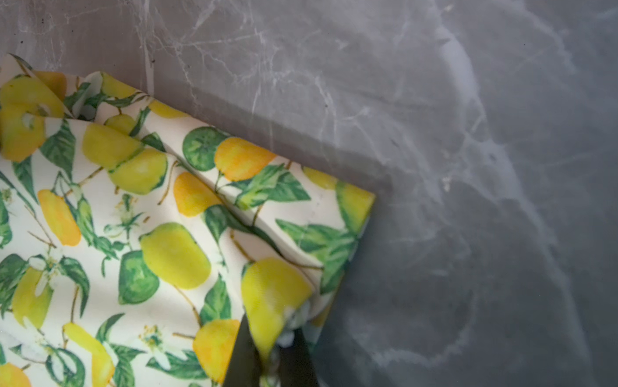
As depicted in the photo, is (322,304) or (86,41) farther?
(86,41)

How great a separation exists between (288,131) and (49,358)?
0.491 ft

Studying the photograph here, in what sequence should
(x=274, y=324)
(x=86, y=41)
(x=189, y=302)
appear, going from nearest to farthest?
(x=274, y=324)
(x=189, y=302)
(x=86, y=41)

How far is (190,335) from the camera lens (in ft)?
0.338

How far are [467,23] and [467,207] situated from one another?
0.051 meters

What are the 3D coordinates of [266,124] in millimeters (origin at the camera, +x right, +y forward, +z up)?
(-17, 113, 25)

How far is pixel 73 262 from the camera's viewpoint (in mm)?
123

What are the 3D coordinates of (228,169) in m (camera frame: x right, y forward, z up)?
(-0.029, 0.100, 0.008)

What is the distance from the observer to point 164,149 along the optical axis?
0.359ft

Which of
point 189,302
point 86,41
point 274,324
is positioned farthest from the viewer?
point 86,41

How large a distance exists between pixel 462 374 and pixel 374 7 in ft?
0.350

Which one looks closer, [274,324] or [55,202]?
[274,324]

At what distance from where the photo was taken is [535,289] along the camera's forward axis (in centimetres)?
8.6

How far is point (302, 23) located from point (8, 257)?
0.183m

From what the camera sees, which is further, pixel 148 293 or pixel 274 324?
pixel 148 293

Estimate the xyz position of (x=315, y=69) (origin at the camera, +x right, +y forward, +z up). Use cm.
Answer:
(0.2, 10.6, 4.3)

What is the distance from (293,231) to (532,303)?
0.063m

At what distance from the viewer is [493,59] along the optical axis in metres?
0.089

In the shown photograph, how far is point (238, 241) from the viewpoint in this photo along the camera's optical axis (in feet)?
0.295

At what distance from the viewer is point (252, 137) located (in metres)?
0.115

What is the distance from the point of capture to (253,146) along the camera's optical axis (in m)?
0.102

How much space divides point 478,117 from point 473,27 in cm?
2.6

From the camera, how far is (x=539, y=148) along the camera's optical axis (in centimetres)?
8.5
